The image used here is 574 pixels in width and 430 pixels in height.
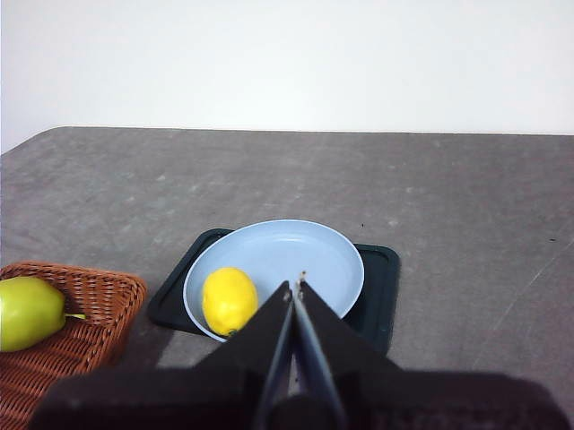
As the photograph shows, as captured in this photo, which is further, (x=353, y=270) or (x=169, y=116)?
(x=169, y=116)

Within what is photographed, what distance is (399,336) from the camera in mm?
403

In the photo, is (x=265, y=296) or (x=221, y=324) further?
(x=265, y=296)

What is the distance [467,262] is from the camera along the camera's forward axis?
475 mm

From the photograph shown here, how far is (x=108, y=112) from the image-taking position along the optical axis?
3.042 feet

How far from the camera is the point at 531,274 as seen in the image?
0.450 meters

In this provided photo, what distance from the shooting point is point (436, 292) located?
1.453 ft

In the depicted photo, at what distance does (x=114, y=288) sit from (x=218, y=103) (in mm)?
514

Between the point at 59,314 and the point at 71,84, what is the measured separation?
676mm

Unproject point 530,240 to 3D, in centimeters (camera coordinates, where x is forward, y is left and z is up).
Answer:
(49.3, -28.6, -3.3)

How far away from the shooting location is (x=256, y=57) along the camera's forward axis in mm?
761

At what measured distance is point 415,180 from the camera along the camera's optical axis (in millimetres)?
627

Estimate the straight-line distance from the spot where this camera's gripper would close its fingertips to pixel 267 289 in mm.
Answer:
344

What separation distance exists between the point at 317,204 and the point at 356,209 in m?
0.060

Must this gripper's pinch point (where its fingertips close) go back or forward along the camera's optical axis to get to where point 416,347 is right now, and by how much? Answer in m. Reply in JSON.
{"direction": "forward", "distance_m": 0.268}

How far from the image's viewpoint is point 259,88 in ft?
2.604

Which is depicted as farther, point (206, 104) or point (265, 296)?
point (206, 104)

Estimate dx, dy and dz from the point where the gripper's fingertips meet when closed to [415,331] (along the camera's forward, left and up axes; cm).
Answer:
(28.3, -12.1, -8.8)

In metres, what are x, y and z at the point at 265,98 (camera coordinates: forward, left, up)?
(0.804, 0.056, 0.229)

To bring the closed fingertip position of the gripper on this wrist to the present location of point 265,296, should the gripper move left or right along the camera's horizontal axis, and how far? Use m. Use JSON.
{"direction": "left", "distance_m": 0.033}

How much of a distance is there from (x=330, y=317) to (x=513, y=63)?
69.9 cm

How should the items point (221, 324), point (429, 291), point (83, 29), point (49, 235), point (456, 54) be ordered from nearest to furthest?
point (221, 324)
point (429, 291)
point (49, 235)
point (456, 54)
point (83, 29)

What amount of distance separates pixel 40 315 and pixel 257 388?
0.419 meters

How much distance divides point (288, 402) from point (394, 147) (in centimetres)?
68.3

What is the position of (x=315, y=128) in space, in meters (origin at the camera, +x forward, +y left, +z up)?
(0.812, -0.042, 0.172)

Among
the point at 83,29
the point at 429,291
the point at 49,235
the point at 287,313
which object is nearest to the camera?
the point at 287,313

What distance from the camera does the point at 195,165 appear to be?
0.747 metres
